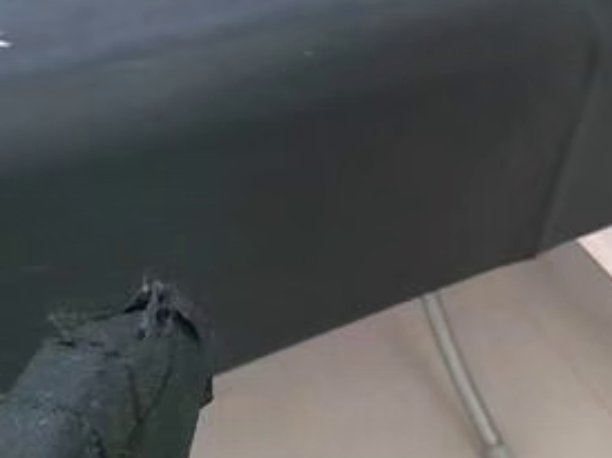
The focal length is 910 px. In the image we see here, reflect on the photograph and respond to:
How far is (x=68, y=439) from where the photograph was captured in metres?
0.07

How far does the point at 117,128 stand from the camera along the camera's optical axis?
0.22 metres

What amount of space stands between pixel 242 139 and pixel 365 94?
0.115ft

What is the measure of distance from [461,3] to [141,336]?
18.5 cm

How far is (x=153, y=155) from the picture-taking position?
0.23 metres

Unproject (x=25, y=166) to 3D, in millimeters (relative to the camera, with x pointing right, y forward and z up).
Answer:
(-63, 216, 14)

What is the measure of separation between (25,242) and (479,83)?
5.04 inches

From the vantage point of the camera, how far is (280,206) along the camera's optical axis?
0.26 m

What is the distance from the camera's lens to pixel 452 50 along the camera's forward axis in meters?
0.25

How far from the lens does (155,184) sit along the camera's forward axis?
0.765 feet

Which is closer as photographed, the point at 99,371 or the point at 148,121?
the point at 99,371

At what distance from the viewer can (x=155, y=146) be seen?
226mm

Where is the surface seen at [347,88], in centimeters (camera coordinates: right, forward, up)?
(1.1, 24.0, 3.7)

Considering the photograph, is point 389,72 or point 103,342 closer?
point 103,342

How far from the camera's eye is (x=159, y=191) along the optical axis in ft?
0.77

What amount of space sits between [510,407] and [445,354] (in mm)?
84
